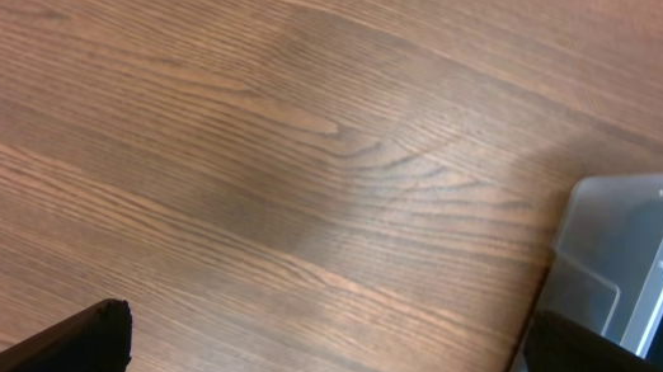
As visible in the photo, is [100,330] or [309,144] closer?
[100,330]

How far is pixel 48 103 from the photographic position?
350 millimetres

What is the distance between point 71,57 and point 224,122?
14.2 centimetres

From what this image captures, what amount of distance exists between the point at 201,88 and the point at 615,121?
0.368 m

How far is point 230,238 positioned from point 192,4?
205mm

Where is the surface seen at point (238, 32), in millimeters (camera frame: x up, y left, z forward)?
(132, 81, 351)

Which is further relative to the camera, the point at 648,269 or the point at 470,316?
the point at 470,316

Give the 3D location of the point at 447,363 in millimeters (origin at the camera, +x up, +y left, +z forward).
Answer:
(-162, -106, 379)

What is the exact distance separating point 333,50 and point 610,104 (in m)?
0.252

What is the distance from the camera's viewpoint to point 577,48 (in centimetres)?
36.2

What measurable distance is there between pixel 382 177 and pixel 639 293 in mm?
196

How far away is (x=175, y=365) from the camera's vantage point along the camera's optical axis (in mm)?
371

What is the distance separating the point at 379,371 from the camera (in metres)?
0.378

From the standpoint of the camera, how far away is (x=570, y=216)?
0.369 m

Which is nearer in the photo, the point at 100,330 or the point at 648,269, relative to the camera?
the point at 100,330

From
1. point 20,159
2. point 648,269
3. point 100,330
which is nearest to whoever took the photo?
point 100,330

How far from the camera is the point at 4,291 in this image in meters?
0.361

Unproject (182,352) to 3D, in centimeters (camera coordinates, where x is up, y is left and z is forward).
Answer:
(-14.9, 13.4, 37.0)

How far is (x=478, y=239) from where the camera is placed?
371 millimetres

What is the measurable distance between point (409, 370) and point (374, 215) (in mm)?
146

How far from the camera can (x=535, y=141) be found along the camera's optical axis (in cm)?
36.7

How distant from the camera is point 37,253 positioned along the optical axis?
360mm

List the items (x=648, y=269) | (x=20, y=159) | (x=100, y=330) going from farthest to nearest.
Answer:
1. (x=20, y=159)
2. (x=648, y=269)
3. (x=100, y=330)
